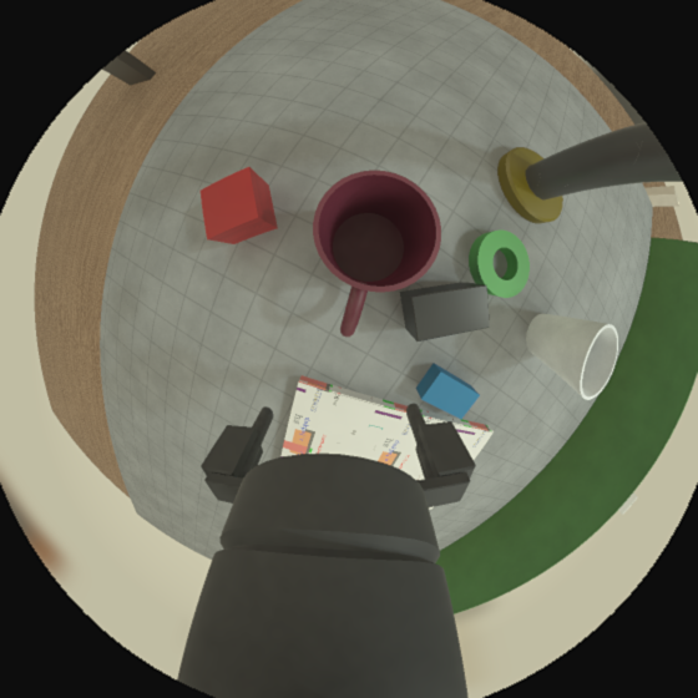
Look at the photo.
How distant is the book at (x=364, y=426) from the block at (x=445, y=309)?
144 millimetres

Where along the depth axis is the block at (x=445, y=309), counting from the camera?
164 millimetres

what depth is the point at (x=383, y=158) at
164 millimetres

